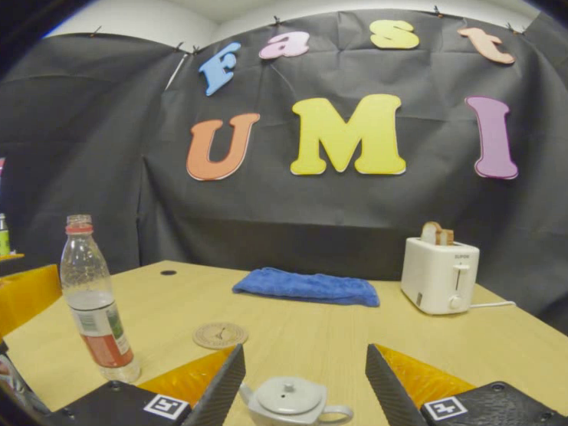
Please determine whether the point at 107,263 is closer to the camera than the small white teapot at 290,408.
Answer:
No.
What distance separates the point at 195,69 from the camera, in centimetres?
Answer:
103.6
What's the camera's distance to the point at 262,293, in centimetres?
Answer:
57.0
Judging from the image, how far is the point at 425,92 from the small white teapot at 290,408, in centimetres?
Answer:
89.8
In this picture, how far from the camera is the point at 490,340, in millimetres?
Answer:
251
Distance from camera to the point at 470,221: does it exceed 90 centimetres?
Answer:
No.
